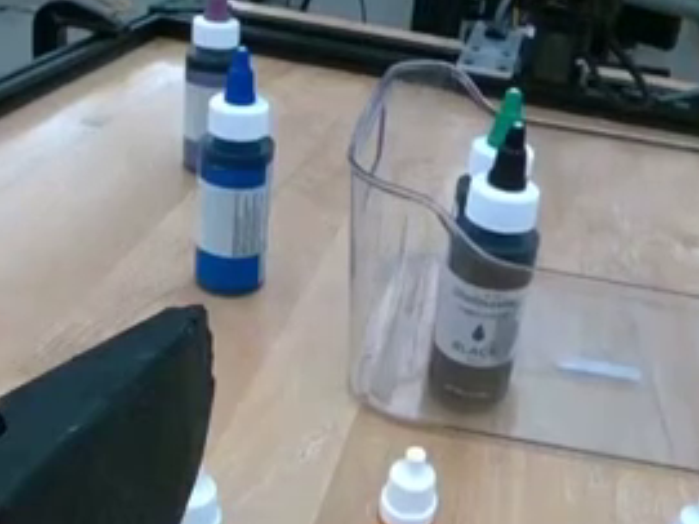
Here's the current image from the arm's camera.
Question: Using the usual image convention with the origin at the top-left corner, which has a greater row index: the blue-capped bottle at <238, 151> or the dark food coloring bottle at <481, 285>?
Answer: the dark food coloring bottle

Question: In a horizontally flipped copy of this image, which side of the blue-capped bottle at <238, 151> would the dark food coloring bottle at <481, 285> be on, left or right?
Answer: left

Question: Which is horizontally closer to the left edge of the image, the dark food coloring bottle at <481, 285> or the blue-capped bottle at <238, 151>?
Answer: the blue-capped bottle

